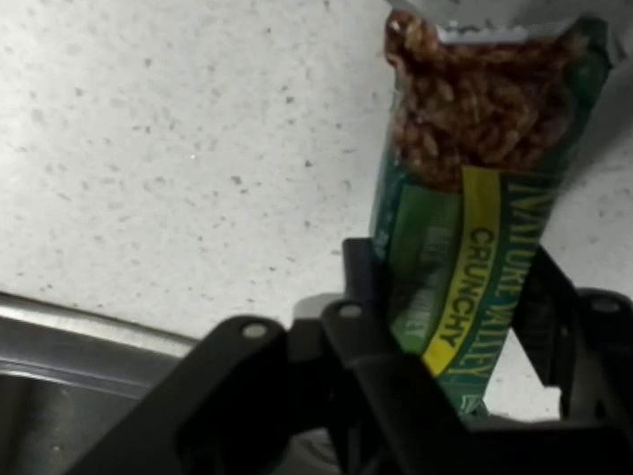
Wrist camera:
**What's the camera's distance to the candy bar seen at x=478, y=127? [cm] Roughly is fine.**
13 cm.

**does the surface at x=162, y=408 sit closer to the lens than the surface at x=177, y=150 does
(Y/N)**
Y.

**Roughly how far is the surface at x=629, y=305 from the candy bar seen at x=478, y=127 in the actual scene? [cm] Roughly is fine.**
5 cm.

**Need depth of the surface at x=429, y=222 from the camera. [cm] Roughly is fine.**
14 cm.

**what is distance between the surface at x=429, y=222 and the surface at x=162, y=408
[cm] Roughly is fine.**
7 cm.

